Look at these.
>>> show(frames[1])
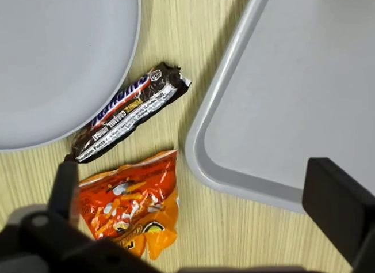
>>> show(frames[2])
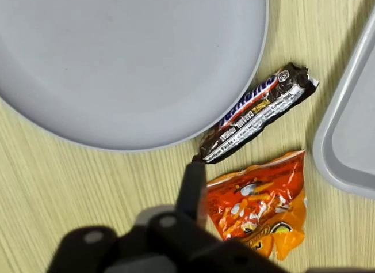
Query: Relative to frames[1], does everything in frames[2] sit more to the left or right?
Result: right
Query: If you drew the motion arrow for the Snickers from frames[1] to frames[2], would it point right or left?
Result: right
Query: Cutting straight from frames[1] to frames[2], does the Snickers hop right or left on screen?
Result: right
